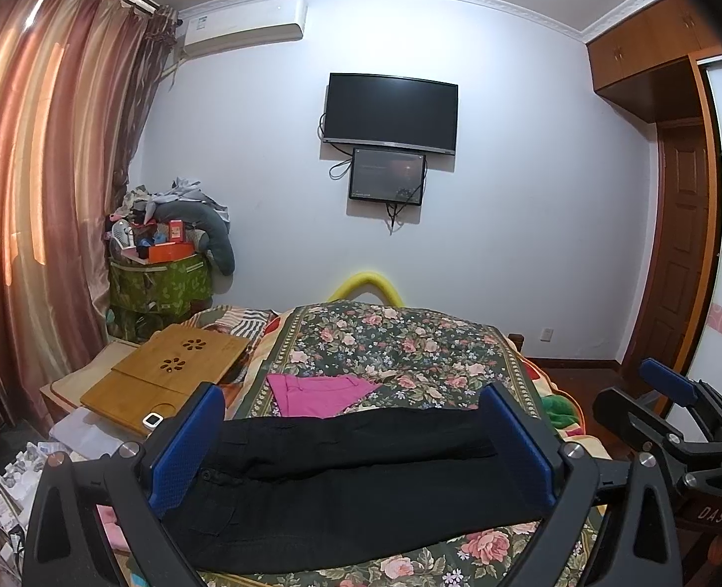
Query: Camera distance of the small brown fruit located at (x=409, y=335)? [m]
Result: Not in the image.
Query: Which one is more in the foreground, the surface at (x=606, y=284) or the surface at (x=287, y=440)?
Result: surface at (x=287, y=440)
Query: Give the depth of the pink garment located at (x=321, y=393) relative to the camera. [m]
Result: 0.706
